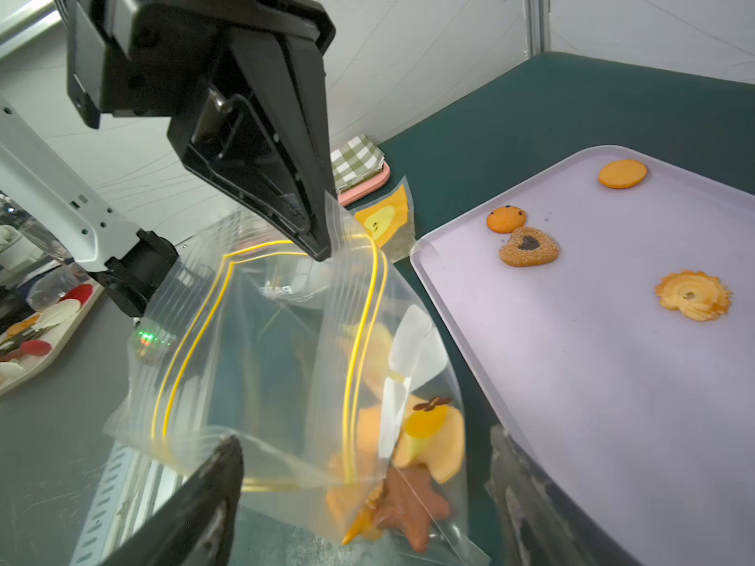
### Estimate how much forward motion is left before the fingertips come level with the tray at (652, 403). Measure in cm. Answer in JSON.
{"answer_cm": 9.5}

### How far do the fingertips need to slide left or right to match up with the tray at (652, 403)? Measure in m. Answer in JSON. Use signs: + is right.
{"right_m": 0.194}

